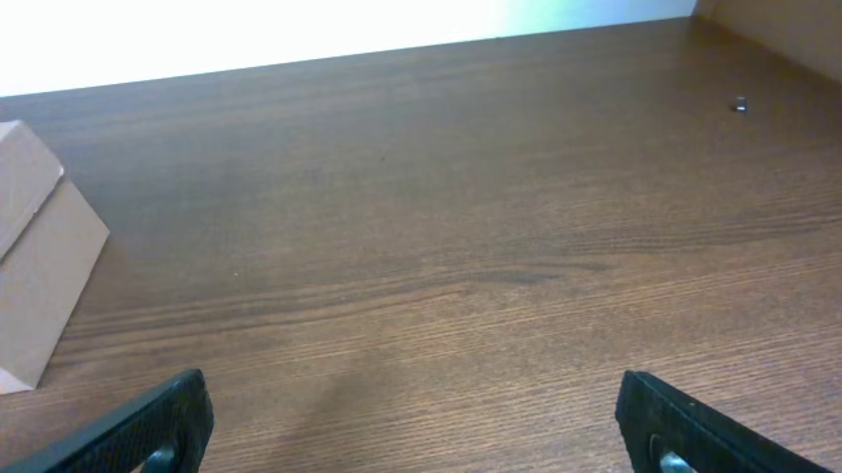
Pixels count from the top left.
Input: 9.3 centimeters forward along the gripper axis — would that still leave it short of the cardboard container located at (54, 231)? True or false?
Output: True
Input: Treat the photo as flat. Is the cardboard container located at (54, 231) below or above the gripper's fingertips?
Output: Above
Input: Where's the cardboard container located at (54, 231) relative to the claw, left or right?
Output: Left
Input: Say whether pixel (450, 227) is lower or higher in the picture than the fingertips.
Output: Higher
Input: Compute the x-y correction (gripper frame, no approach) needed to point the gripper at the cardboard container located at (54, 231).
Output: Left by 24.2 centimeters and down by 4.3 centimeters
